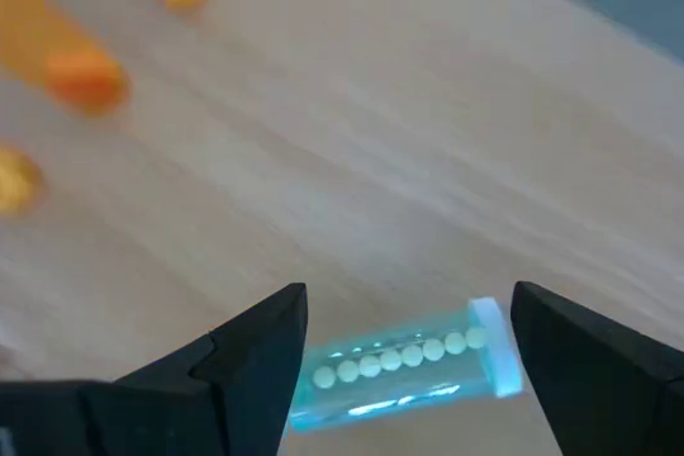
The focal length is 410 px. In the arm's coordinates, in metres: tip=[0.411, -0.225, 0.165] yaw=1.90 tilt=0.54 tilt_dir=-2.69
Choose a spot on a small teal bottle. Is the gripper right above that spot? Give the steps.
Small teal bottle: at (437, 361)
Spot straight below the gripper: (411, 299)
Offset right in the picture ≈ 0.007 m
Offset up in the picture ≈ -0.018 m
Picture right, in the arm's axes = (cos(yaw), sin(yaw)) = (cos(1.90), sin(1.90)) = (-0.323, 0.946)
Picture up, in the arm's axes = (-sin(yaw), cos(yaw)) = (-0.946, -0.323)
Move = offset right × picture right + offset up × picture up = 0.007 × (-0.323, 0.946) + (-0.018) × (-0.946, -0.323) = (0.015, 0.012) m
Goal = tip + move = (0.411, -0.225) + (0.015, 0.012) = (0.426, -0.213) m
Distance to move = √(0.015² + 0.012²) = 0.019 m
Lined up (within 0.02 m)? 0.019 < 0.02, so yes
